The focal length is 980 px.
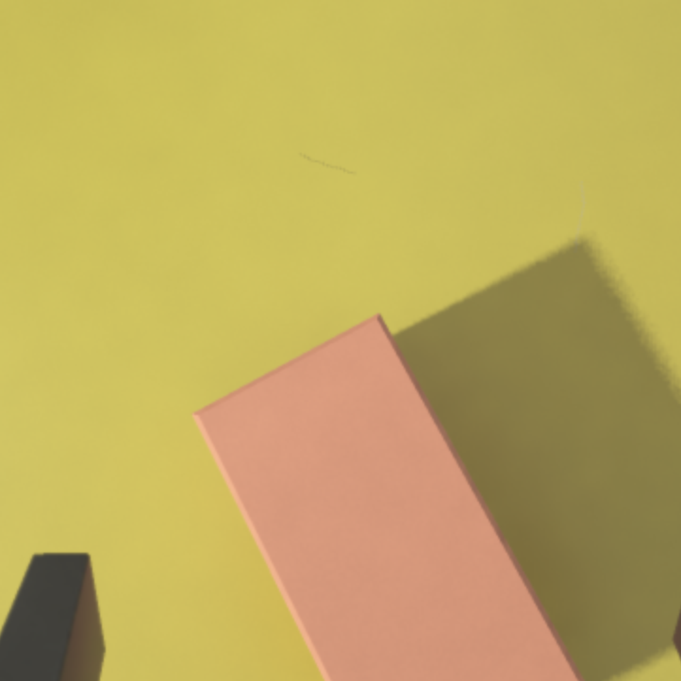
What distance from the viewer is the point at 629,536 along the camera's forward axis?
204mm

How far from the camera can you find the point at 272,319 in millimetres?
215

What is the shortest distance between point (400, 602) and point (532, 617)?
0.87 inches

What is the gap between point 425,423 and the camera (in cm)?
17.4

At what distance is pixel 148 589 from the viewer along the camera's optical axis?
0.208 metres

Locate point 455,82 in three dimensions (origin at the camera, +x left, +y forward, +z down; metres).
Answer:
(-0.026, 0.220, -0.058)

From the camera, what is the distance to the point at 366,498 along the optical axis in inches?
6.79

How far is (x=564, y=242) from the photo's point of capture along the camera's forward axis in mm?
214

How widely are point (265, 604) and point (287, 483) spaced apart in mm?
44

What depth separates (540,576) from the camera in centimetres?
20.4

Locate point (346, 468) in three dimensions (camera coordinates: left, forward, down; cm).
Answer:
(-0.1, 17.3, 2.2)

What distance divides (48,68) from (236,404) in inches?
4.08

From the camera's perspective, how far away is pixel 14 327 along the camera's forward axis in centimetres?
21.8
